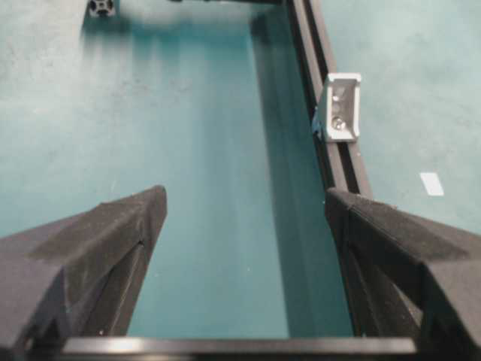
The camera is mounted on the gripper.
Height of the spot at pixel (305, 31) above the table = 2.8 cm
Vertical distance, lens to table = 23.7 cm
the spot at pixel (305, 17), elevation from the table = 2.7 cm
